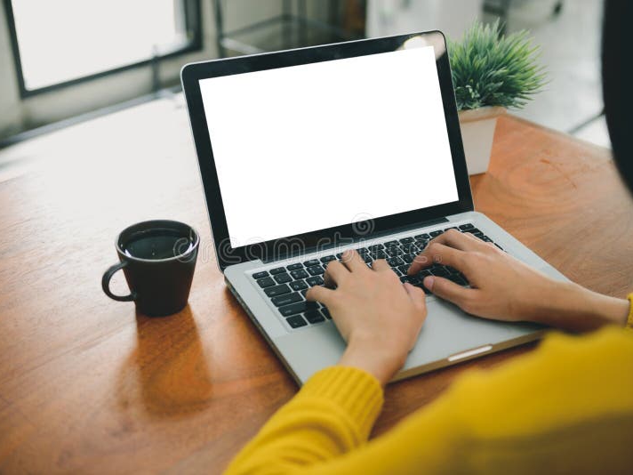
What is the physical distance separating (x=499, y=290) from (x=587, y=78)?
10.8ft

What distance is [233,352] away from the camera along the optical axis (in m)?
0.70

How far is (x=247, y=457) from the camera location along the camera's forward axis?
536mm

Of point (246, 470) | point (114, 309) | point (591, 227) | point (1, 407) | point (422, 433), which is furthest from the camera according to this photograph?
point (591, 227)

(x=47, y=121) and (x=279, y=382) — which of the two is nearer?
(x=279, y=382)

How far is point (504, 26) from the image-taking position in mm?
1063

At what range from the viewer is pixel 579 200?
1057mm

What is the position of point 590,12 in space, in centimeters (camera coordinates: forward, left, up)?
(455, -200, 164)

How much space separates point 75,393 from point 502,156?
0.87 meters

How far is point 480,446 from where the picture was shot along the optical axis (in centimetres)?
32

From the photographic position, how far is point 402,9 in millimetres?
3036

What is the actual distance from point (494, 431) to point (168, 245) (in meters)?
0.50

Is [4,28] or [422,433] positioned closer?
[422,433]

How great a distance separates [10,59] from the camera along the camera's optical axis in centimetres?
244

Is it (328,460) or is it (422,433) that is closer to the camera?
(422,433)

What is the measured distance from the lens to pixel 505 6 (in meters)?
3.98

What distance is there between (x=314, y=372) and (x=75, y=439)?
0.79 feet

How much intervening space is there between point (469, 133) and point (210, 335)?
22.8 inches

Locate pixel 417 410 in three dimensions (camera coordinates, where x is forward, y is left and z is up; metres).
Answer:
(0.64, -0.10, -0.18)

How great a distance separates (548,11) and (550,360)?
184 inches

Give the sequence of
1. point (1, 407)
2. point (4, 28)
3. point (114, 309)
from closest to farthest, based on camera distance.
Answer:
point (1, 407) → point (114, 309) → point (4, 28)

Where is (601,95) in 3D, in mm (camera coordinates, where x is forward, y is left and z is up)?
(444, -203, 101)

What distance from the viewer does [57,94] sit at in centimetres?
265
